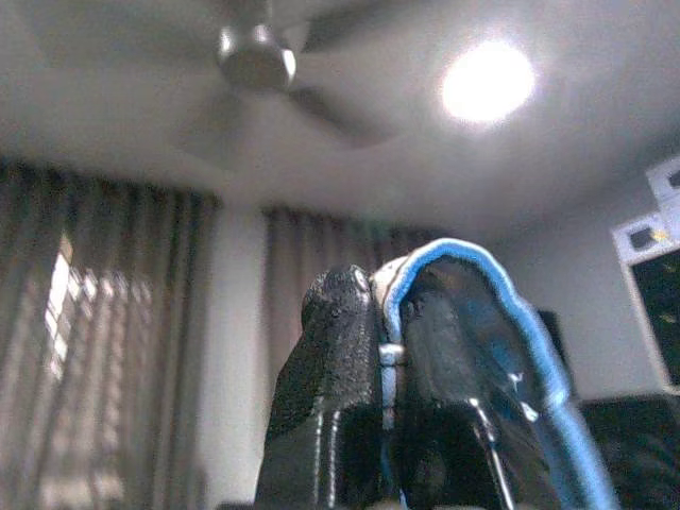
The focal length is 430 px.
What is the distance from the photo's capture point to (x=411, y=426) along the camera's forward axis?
6.4cm

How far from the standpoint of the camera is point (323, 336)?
0.231 feet

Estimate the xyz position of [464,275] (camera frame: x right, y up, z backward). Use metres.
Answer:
(0.026, -0.004, -0.094)

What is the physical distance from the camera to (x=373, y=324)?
0.073 metres

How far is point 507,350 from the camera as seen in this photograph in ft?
0.310

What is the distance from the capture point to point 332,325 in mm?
72

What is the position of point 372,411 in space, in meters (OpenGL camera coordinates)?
(0.004, -0.022, -0.061)

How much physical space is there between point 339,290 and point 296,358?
0.053 feet

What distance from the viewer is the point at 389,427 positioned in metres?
0.068

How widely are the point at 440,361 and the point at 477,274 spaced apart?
0.111 ft

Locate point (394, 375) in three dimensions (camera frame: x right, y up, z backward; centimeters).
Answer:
(0.9, -2.0, -7.2)

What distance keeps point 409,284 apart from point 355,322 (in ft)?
0.067

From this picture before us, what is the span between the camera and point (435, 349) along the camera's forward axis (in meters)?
0.069

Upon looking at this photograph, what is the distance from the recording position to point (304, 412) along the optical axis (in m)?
0.062

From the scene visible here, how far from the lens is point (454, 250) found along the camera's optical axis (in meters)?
0.095
